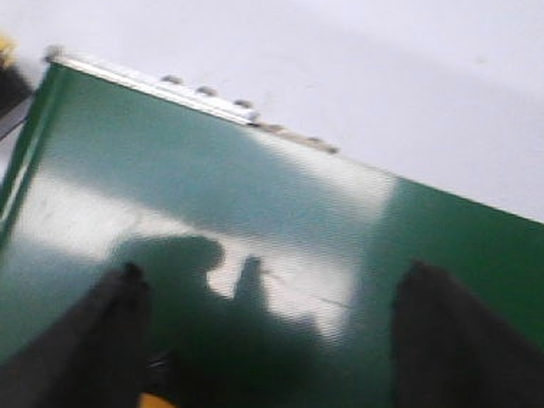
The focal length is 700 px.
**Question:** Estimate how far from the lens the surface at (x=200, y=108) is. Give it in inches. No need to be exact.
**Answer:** 10in

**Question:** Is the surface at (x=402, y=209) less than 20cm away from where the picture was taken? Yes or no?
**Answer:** No

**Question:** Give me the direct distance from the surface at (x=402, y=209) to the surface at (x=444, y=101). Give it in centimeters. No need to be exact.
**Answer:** 10cm

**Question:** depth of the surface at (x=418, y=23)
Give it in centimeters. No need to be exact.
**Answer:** 34cm

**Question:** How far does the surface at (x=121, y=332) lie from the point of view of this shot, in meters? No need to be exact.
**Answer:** 0.11m

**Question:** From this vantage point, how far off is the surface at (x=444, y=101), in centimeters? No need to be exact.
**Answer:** 34cm

